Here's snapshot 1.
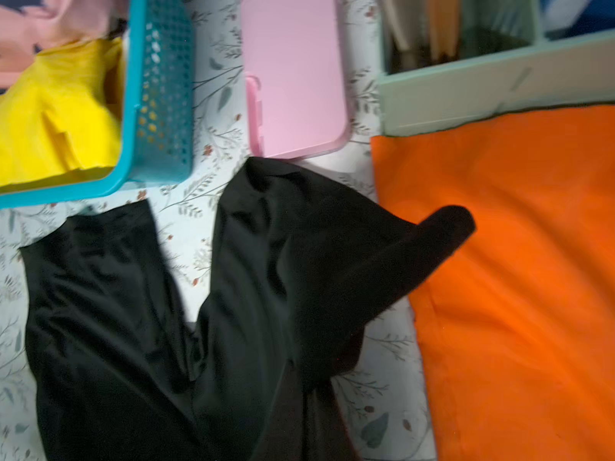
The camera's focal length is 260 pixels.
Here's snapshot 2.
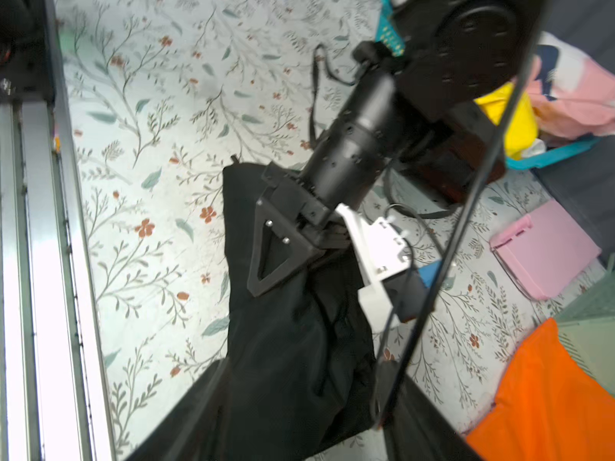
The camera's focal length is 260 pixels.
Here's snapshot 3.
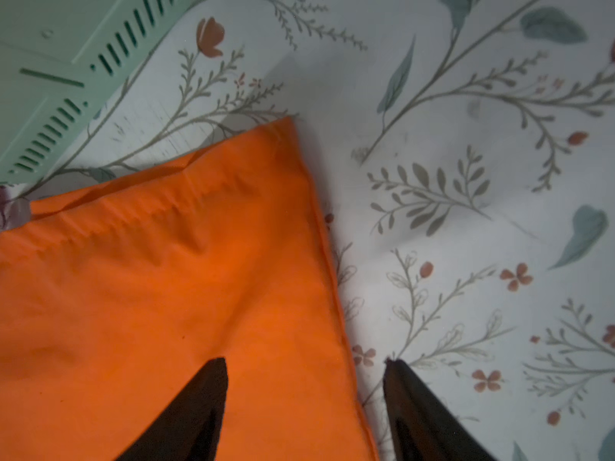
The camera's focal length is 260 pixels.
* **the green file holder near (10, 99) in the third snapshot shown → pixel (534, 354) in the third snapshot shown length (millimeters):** 259
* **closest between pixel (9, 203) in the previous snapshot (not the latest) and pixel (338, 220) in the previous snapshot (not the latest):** pixel (338, 220) in the previous snapshot (not the latest)
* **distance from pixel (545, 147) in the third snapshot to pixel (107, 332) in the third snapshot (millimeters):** 243
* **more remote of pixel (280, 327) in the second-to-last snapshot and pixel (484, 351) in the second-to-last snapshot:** pixel (484, 351) in the second-to-last snapshot
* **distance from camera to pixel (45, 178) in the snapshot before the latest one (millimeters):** 269
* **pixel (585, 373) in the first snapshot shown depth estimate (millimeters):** 178
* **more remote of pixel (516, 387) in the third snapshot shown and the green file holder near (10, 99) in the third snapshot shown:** pixel (516, 387) in the third snapshot shown
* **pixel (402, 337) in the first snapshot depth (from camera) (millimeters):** 230
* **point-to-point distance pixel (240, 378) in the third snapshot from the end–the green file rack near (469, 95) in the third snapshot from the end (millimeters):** 291
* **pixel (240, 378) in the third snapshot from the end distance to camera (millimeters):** 255
